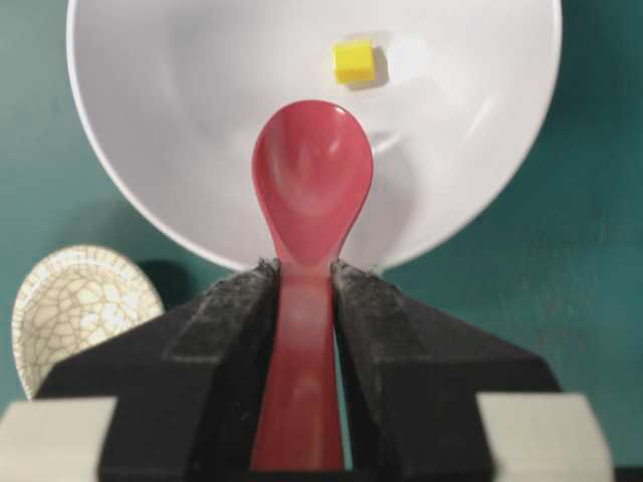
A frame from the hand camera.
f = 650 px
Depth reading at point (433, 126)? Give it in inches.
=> 9.3 inches
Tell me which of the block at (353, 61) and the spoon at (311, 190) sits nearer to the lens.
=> The spoon
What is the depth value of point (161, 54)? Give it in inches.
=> 9.1 inches
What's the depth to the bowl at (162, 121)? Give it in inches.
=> 9.0 inches
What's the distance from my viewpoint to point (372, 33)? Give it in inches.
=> 9.7 inches
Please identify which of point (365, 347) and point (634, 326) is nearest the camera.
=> Point (365, 347)
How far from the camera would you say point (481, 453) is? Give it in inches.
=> 2.9 inches
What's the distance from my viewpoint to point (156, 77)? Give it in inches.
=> 9.0 inches
